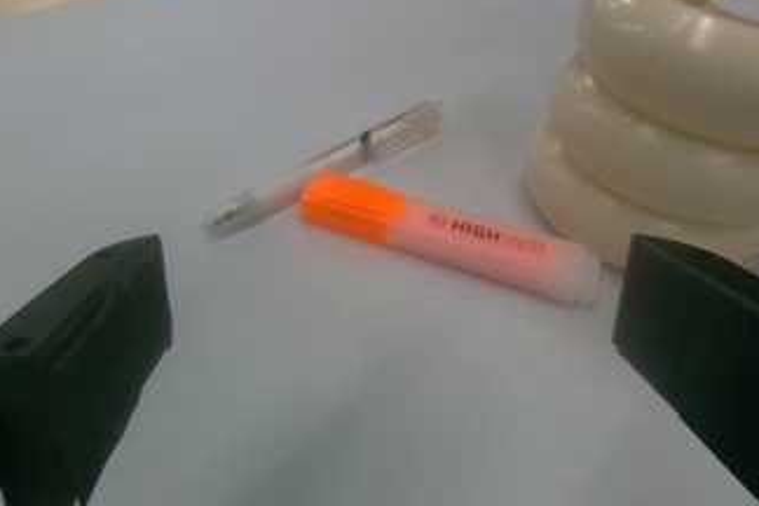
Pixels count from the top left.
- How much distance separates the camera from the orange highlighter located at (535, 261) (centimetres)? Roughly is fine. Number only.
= 19
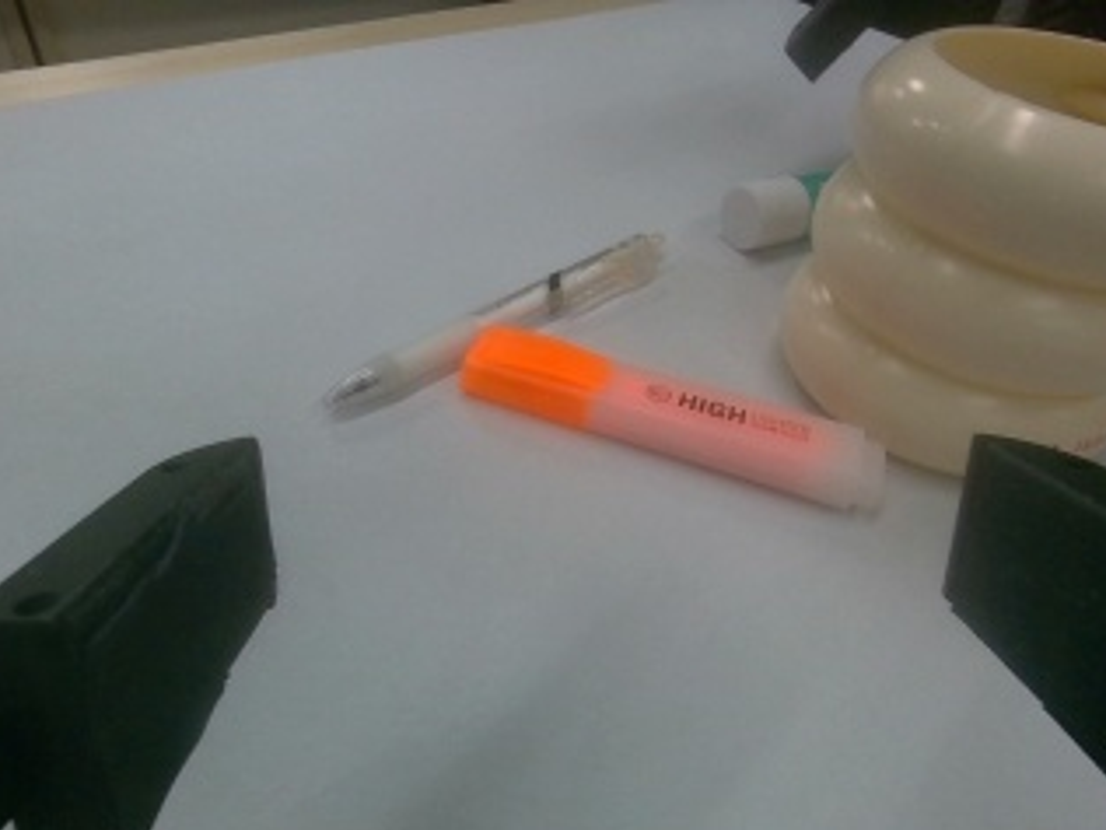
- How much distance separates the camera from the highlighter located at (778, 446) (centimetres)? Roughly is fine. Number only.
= 21
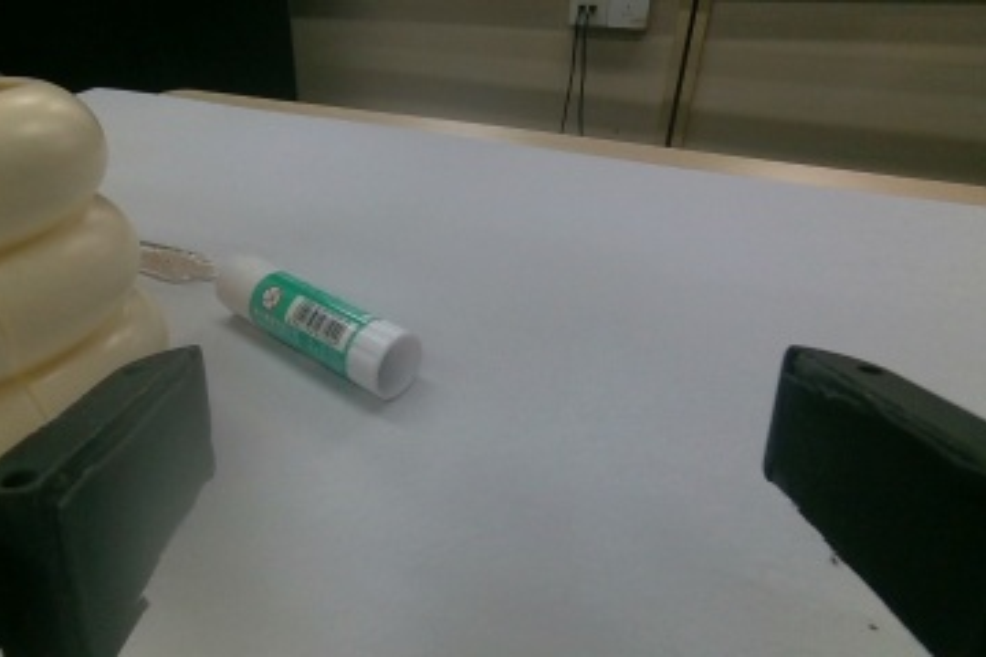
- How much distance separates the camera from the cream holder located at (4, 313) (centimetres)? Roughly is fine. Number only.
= 14
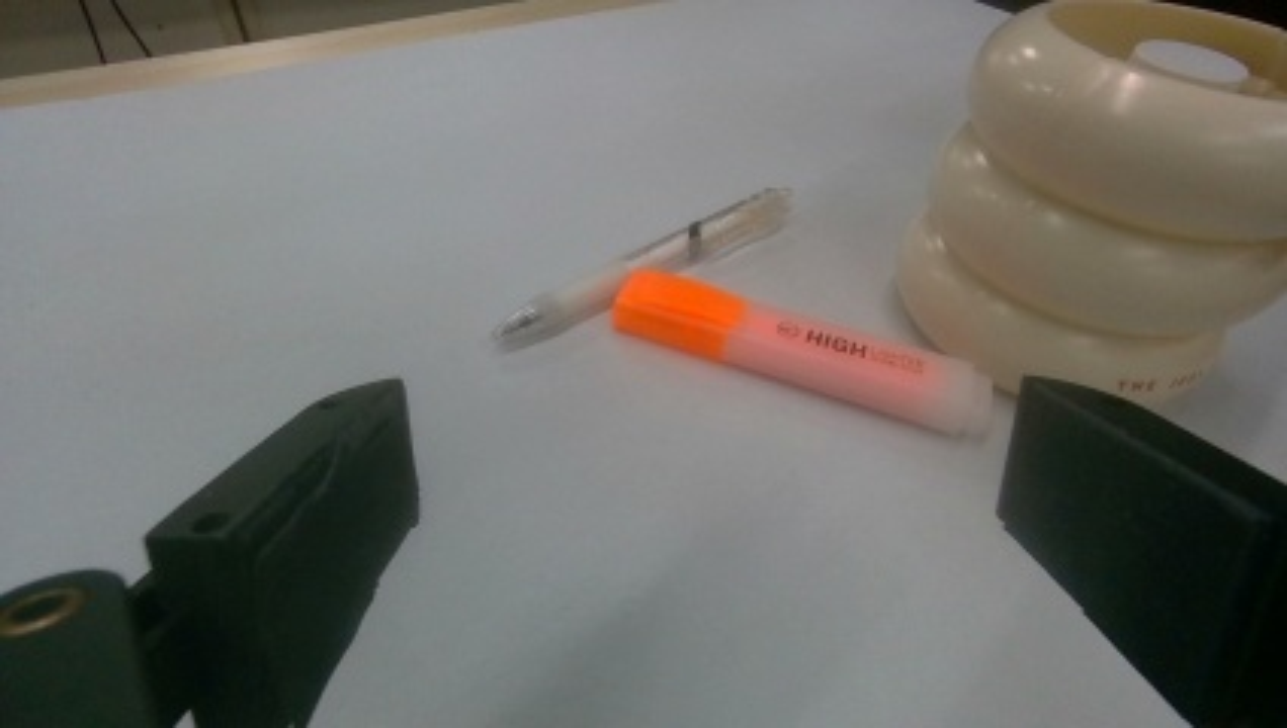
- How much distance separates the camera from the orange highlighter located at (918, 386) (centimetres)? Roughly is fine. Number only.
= 20
